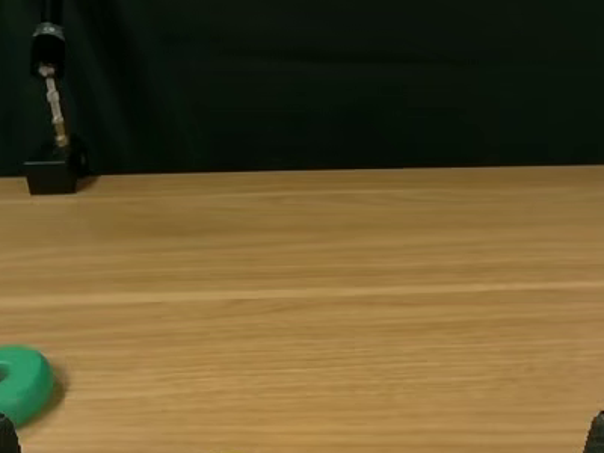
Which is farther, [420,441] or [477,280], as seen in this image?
[477,280]

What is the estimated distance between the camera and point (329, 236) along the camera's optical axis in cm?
50.1

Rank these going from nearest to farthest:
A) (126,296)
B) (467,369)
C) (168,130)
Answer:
(467,369) → (126,296) → (168,130)

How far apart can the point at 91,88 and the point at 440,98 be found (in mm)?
424

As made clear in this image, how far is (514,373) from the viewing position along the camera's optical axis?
0.350 meters

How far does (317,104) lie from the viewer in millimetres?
719

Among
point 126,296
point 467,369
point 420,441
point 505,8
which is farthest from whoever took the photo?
point 505,8

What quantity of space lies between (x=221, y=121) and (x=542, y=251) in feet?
1.367

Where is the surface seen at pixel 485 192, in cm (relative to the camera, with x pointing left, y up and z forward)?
(-18.0, 3.3, 57.8)

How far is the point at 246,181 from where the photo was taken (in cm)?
60.6

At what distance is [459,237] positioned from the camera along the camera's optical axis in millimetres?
496

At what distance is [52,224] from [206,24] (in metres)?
0.301

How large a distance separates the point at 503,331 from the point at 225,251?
0.222 metres

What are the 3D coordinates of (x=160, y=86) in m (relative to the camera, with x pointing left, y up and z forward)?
(0.171, 0.170, 0.711)

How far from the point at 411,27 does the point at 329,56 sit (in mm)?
99

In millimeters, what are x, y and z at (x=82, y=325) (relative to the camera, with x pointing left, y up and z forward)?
(148, -67, 393)

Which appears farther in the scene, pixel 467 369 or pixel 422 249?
pixel 422 249

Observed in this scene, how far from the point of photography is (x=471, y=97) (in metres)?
0.712

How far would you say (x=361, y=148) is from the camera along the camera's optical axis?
2.436 feet

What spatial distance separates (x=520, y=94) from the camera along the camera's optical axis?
0.709 meters

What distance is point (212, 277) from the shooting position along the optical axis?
17.52 inches

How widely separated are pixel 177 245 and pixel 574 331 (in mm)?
306

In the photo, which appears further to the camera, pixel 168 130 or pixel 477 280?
pixel 168 130
